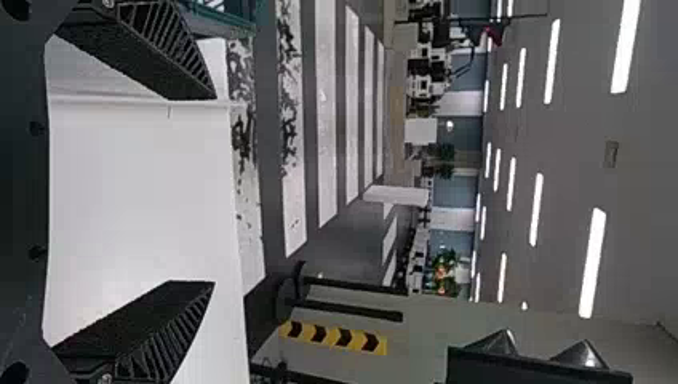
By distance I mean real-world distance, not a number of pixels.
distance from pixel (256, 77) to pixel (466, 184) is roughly 12.90m
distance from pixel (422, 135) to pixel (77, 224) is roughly 8.72m
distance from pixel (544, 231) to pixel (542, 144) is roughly 1.45m
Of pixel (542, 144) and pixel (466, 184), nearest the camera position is pixel (542, 144).
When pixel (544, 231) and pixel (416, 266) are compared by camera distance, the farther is pixel (416, 266).
